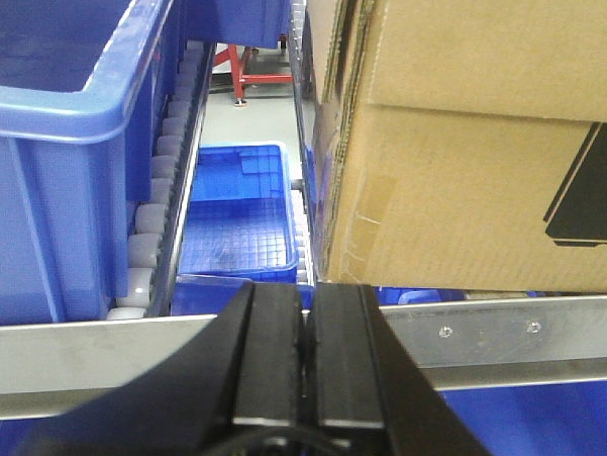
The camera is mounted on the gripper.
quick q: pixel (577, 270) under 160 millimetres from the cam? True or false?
False.
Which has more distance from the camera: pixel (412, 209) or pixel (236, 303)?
Pixel (412, 209).
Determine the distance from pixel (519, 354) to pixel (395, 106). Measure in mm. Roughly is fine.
About 225 millimetres.
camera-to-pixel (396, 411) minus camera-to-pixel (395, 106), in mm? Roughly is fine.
About -162 millimetres.
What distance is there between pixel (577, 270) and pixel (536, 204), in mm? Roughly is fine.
About 73 millimetres.
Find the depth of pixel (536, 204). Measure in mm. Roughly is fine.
About 288 millimetres.
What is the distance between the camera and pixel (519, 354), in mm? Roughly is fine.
About 366 millimetres.
